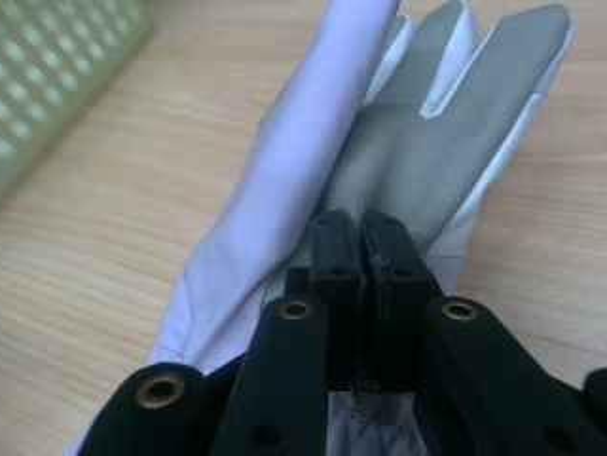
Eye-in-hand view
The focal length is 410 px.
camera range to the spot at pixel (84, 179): 240 millimeters
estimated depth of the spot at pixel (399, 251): 84 millimeters
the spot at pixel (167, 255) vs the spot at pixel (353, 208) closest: the spot at pixel (353, 208)
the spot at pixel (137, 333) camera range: 177 millimeters
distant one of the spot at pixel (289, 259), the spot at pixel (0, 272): the spot at pixel (0, 272)
